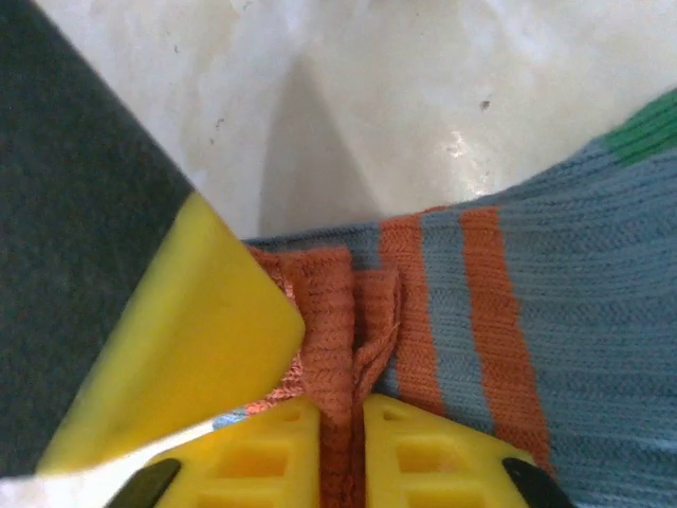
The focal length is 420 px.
point (x=288, y=36) behind point (x=657, y=287) (depth) ... 4.8 centimeters.
point (x=346, y=191)/point (x=564, y=212) farther from lens ... Point (x=346, y=191).
lens-to-orange cuff at pixel (x=339, y=307) distance ... 8.8 centimeters.
point (x=547, y=19) depth from viewpoint ... 8.9 centimeters.
range to point (x=605, y=162) ... 8.0 centimeters.
